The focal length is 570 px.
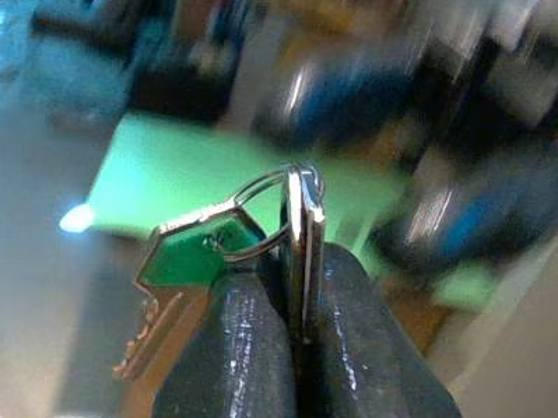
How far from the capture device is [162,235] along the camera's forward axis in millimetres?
113

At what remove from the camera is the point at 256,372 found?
0.210 ft

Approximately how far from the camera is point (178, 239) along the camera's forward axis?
4.42 inches

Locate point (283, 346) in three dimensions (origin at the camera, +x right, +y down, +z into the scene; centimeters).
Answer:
(0.0, 1.7, 7.0)

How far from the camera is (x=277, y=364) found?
0.217 ft

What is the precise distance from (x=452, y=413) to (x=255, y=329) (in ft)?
0.080

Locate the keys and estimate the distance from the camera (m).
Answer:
(238, 248), 0.097 m

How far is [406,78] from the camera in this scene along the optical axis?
0.586 ft

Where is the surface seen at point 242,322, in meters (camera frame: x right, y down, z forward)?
(-0.005, 0.014, 0.071)

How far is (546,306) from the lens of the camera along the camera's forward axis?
88.2 centimetres

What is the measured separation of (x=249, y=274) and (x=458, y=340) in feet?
3.088

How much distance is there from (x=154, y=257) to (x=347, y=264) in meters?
0.046

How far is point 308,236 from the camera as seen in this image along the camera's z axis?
78 mm

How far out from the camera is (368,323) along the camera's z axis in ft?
0.236
